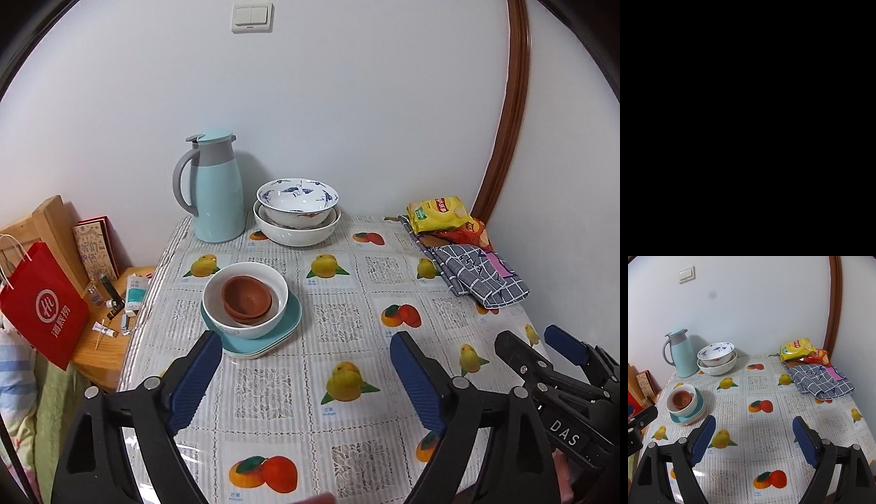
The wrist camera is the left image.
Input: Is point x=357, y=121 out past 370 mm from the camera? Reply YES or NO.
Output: YES.
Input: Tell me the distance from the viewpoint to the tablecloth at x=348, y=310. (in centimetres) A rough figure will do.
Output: 41 cm.
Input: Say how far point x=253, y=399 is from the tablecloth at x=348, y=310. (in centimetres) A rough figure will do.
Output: 22 cm.
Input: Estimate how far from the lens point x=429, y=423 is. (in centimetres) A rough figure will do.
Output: 7 cm.
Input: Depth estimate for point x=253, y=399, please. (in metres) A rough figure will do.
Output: 0.28 m.
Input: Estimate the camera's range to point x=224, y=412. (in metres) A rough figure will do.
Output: 0.26 m.
